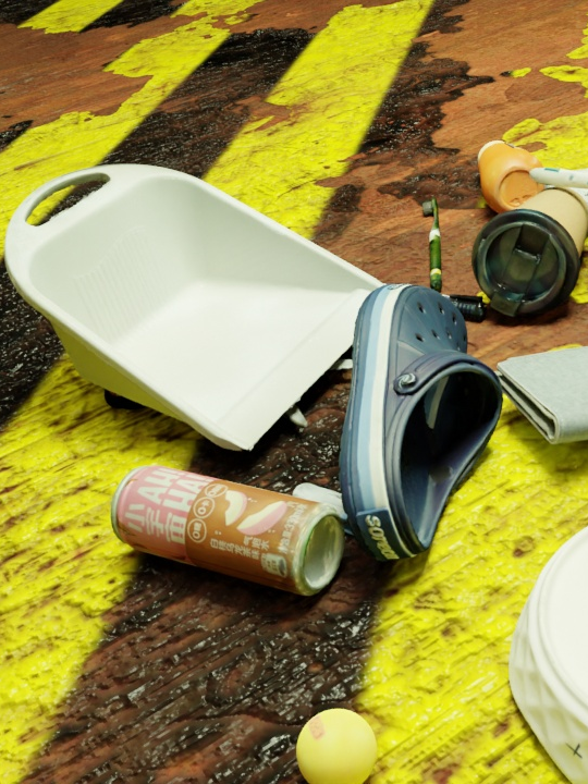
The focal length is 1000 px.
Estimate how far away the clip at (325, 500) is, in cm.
67.2
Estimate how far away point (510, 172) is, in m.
1.010
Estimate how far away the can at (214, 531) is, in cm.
63.8
